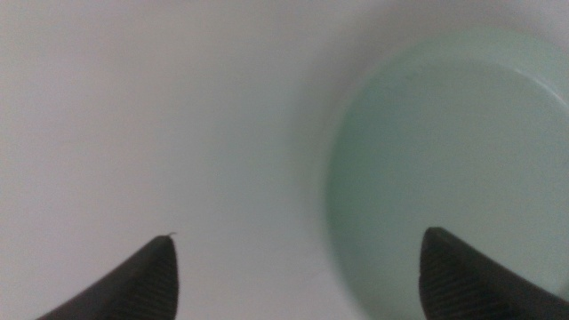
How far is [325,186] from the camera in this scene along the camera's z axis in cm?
21.2

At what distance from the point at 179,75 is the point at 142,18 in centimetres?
3.2

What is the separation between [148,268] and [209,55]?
0.132 m

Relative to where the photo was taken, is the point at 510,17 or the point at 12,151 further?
the point at 510,17

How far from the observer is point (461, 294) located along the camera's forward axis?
94 millimetres

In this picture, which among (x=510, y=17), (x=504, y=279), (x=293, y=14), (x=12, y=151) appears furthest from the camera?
(x=510, y=17)

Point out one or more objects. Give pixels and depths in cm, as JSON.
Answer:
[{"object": "green bowl", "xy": [453, 141], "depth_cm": 22.8}]

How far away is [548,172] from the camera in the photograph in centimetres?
24.2

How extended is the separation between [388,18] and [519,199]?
13.1 centimetres

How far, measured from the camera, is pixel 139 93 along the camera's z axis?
19.6cm

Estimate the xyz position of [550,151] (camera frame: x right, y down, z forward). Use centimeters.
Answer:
(16.0, -0.5, 24.2)

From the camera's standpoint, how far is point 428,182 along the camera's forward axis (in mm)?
225

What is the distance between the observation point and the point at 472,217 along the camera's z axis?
0.231 meters

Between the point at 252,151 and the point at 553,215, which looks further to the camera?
the point at 553,215

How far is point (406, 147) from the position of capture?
0.222 m

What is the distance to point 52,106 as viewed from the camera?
18.8cm

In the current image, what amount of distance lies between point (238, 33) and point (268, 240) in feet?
0.352

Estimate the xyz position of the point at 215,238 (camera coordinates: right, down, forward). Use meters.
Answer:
(-0.034, 0.039, 0.202)
